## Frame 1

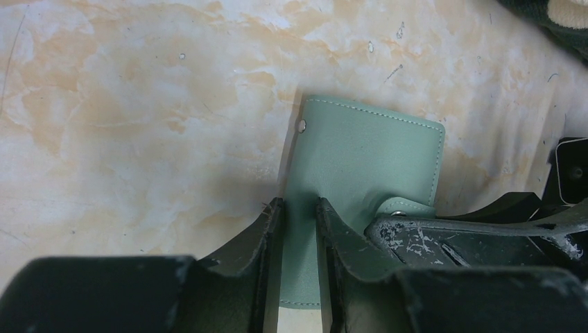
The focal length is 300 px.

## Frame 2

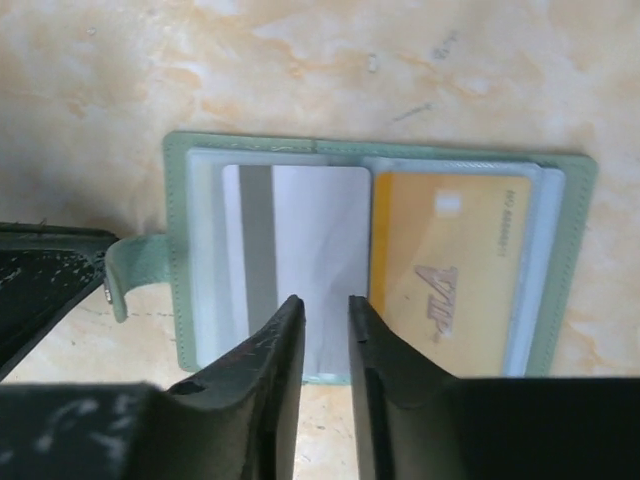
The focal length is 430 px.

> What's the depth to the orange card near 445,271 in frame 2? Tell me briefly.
Close to 17.1 centimeters.
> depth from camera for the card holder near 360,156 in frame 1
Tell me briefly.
I'd estimate 15.3 centimeters.
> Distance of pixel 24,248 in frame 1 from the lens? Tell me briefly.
Around 10.8 centimeters.
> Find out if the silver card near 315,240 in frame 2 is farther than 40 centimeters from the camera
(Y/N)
N.
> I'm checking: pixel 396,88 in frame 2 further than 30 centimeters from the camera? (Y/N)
N.
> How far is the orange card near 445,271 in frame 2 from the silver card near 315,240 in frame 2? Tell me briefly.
They're about 5.3 centimeters apart.
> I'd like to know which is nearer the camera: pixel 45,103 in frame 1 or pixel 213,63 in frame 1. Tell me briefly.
It's pixel 45,103 in frame 1.
